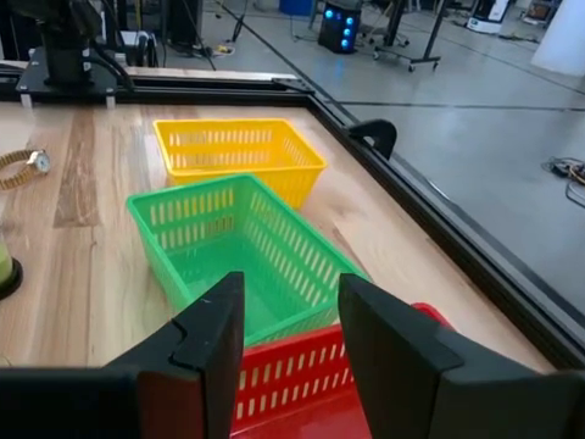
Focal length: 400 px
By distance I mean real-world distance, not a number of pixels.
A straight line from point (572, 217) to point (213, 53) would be 3.1 metres long.
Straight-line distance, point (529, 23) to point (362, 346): 7.4 metres.
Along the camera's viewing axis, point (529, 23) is 6.0 metres out.
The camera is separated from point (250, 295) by 0.3 metres.
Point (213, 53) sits 3.7 metres from the camera.
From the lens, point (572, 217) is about 2.5 metres away.
